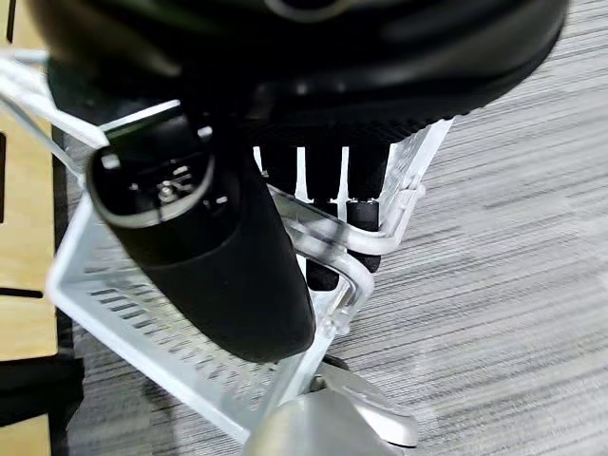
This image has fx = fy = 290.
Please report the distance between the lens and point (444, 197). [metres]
About 0.675 metres.

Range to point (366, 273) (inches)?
4.8 inches from the camera.

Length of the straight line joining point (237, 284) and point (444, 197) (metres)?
The distance is about 0.706 metres.

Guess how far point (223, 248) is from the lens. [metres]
The camera is 0.060 metres from point (223, 248).

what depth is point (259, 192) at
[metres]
0.064 metres, roughly.

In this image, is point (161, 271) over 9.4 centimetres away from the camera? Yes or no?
no

